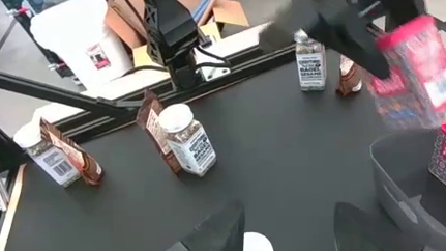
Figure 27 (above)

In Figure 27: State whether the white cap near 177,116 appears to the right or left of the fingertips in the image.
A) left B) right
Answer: A
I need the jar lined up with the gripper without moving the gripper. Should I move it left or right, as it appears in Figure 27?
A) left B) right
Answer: B
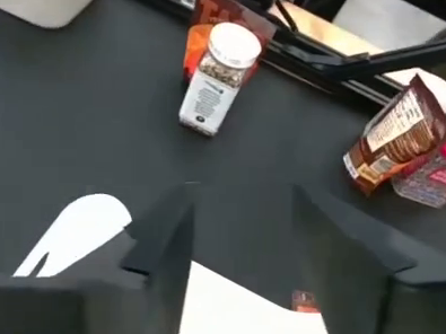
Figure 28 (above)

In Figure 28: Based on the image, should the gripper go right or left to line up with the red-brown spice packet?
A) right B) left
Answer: A
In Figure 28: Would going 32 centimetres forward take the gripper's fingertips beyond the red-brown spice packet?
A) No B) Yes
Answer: B
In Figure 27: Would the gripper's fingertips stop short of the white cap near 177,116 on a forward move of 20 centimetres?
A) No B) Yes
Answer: B
